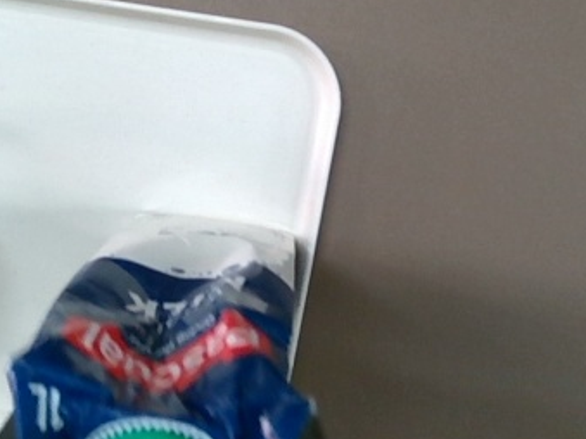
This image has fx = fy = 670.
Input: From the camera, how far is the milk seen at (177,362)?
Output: It's 5.5 inches away.
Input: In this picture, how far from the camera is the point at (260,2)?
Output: It's 11.6 inches away.
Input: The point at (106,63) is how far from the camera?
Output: I'd say 11.6 inches.
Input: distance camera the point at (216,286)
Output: It's 6.6 inches away.
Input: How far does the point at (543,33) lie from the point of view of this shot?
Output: 11.9 inches or so.
